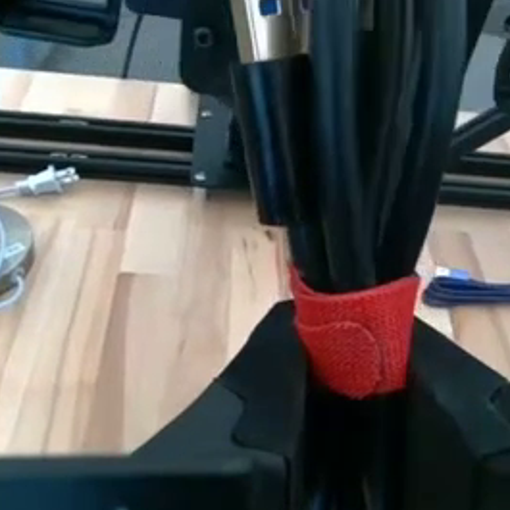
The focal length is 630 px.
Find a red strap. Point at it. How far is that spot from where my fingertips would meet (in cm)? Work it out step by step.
Where the fingertips would meet: at (345, 337), depth ≈ 11.0 cm
Red strap: at (355, 333), depth ≈ 8.1 cm
Ahead = object depth − fingertip depth = 8.1 − 11.0 = -2.9 cm
Right of the fingertips ≈ -0.1 cm
Down from the fingertips ≈ -0.5 cm
Total distance = √(ahead² + right² + down²) = √((-2.9)² + (-0.1)² + (-0.5)²) = 2.9 cm
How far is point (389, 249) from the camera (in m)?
0.08
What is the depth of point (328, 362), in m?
0.08
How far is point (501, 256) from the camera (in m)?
0.59
